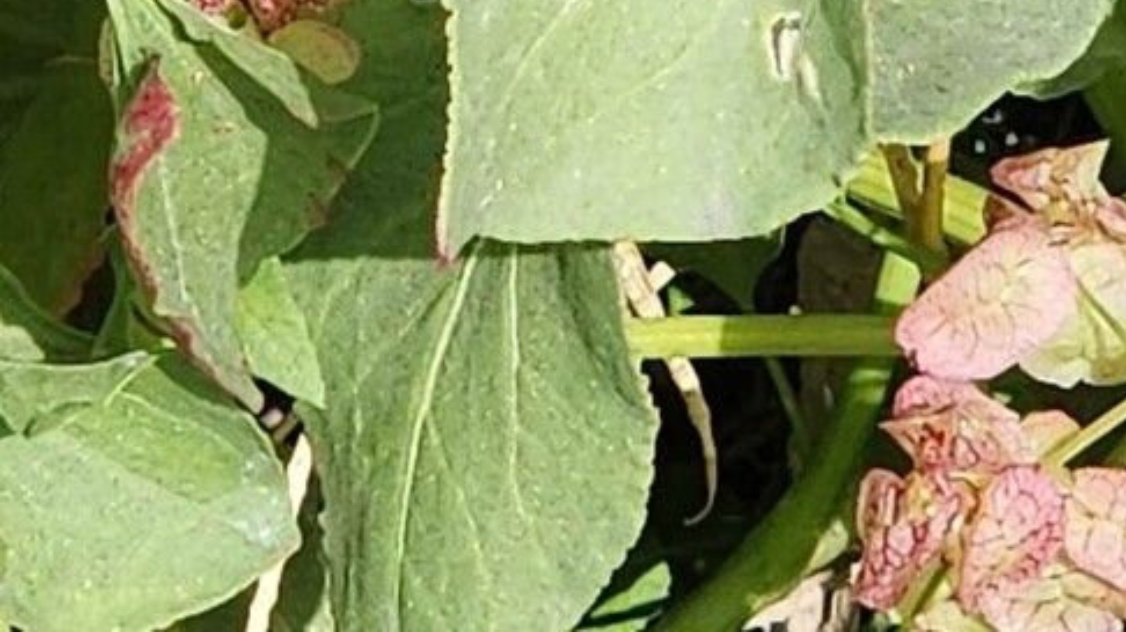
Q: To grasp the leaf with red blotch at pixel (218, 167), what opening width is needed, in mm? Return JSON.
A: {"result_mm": 18}
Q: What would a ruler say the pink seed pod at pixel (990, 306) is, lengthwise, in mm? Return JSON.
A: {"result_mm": 14}
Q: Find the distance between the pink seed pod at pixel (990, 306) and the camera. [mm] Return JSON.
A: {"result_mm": 373}
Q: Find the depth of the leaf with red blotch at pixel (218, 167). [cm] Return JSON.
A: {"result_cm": 37.2}
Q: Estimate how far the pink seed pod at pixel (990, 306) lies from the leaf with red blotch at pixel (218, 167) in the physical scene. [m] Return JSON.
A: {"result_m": 0.060}
